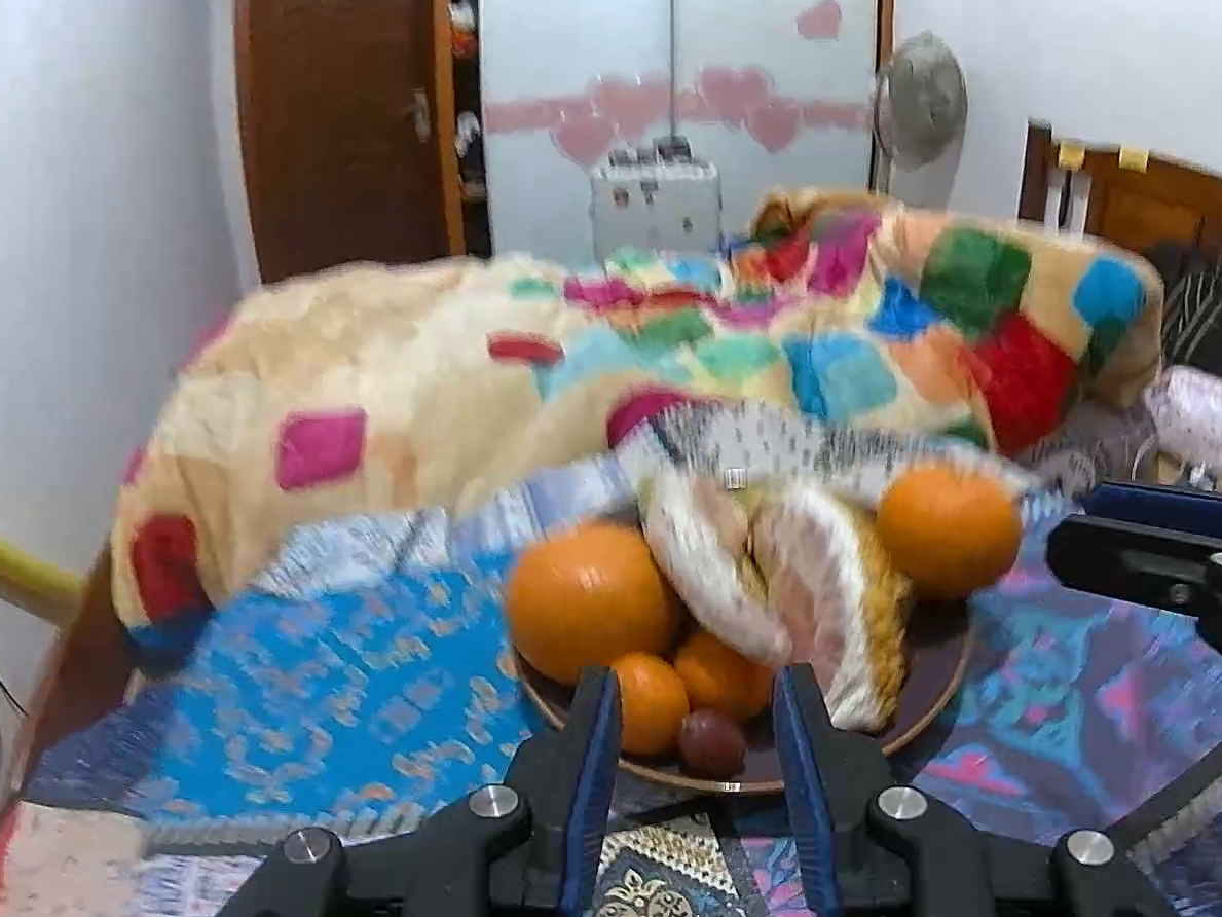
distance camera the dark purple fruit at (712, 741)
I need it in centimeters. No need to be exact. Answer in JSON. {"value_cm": 19}
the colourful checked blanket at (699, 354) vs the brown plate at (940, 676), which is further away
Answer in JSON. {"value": "colourful checked blanket"}
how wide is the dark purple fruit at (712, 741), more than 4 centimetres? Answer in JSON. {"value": false}
